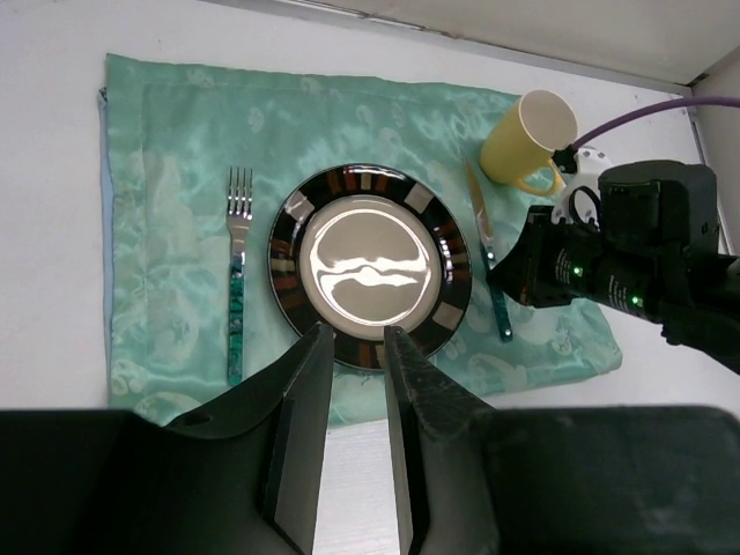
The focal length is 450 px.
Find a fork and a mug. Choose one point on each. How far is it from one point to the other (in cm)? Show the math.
Fork: pixel (239, 184), depth ≈ 46.0 cm
Mug: pixel (538, 126), depth ≈ 52.9 cm
Gap in the image plane ≈ 34.0 cm
Depth gap = 52.9 − 46.0 = 6.9 cm
Straight-line distance = √(gap in the image plane² + depth gap²) = √(34.0² + 6.9²) = 34.7 cm
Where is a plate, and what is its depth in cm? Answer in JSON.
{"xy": [368, 251], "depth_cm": 49.0}
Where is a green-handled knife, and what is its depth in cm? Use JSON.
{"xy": [479, 205], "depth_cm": 55.0}
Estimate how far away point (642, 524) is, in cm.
2.9
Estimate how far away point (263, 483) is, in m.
0.066
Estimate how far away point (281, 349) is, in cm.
43.9
